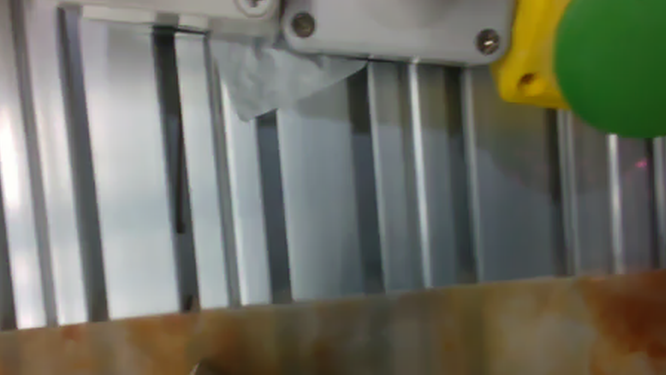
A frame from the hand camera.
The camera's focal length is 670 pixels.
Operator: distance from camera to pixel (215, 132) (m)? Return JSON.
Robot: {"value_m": 0.281}
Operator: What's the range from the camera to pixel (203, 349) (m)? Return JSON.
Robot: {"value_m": 0.281}
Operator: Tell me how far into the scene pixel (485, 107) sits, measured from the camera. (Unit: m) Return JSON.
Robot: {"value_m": 0.286}
